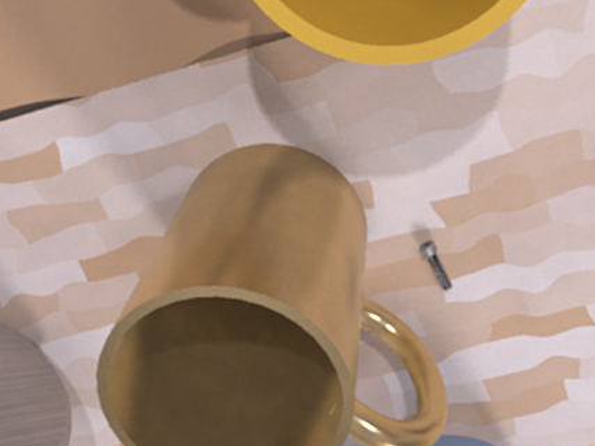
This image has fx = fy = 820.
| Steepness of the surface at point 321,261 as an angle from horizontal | 90 degrees |
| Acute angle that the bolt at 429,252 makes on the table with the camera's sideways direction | 62 degrees |
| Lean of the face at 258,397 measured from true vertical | 0 degrees |
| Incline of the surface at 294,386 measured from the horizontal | 90 degrees |
